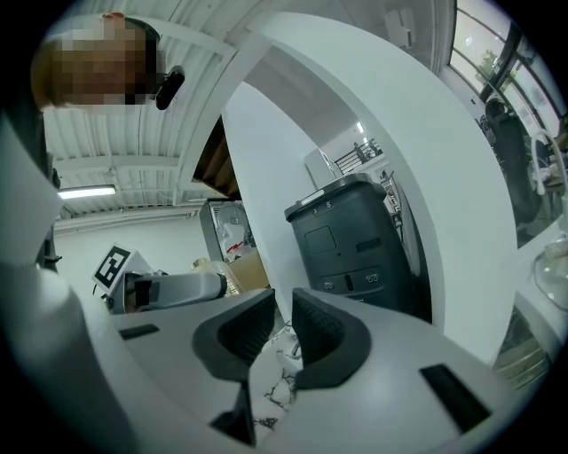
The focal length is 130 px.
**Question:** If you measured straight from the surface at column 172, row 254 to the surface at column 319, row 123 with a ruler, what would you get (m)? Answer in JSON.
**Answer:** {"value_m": 6.19}

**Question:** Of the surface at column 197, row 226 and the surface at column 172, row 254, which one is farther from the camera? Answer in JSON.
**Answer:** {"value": "surface at column 197, row 226"}

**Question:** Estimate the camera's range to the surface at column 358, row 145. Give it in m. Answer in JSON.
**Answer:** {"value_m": 4.55}

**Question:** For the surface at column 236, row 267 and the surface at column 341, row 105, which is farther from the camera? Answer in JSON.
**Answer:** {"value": "surface at column 341, row 105"}

